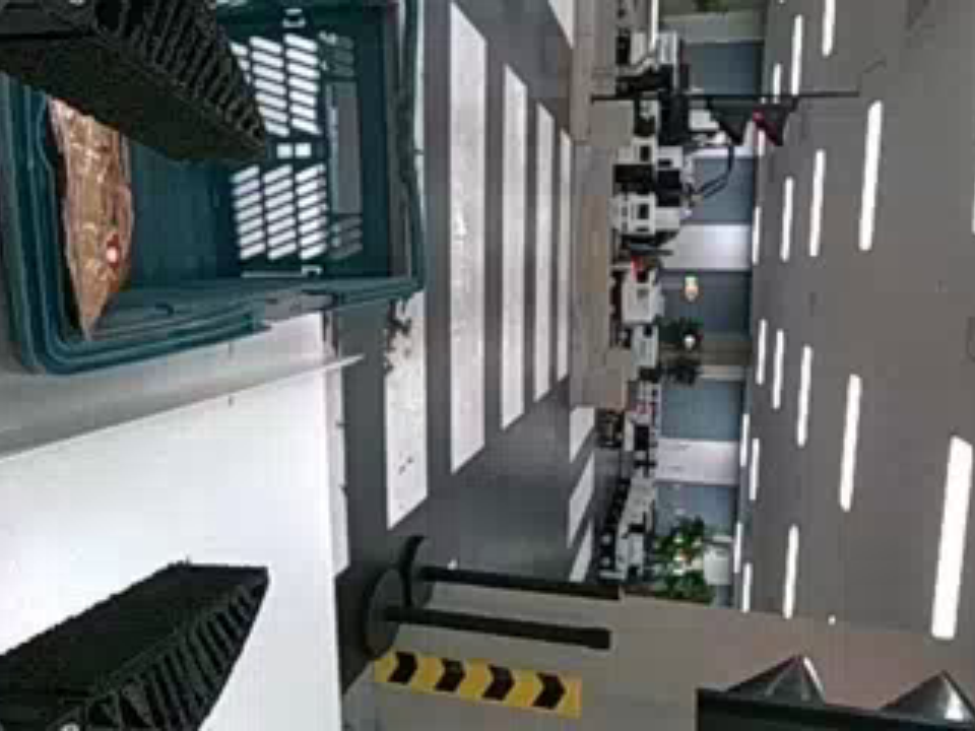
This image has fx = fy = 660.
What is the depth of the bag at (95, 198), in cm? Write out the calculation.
True span ≈ 6.0 cm
Endpoints: (86, 116), (108, 303)
Span in the image = sqrt((108 - 86)^2 + (303 - 116)^2) = 188 px
Depth = focal length * true span / span in the image = 660 * 6.0 / 188 = 21.1 cm
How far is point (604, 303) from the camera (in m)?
7.526
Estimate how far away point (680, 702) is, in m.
2.312
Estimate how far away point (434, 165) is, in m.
2.906
